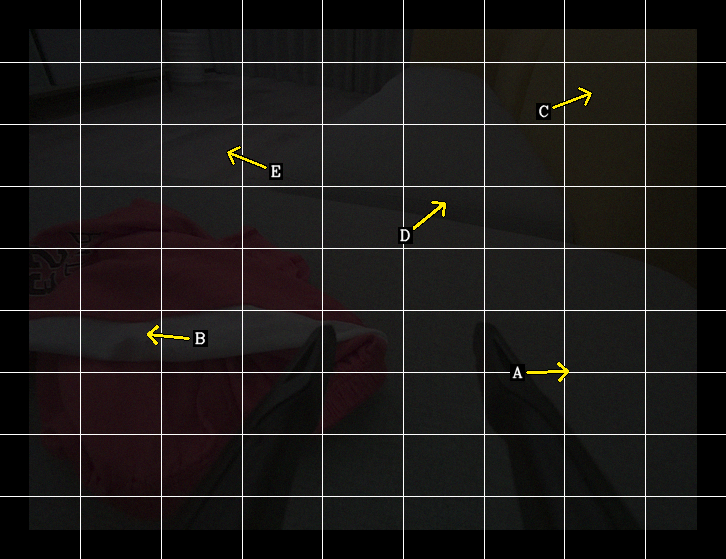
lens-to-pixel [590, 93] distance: 26 inches
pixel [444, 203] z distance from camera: 22 inches
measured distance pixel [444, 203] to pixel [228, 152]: 58 inches
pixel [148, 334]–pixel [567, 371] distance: 10 inches
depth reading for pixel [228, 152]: 68 inches
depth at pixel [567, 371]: 9 inches
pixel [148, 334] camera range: 7 inches
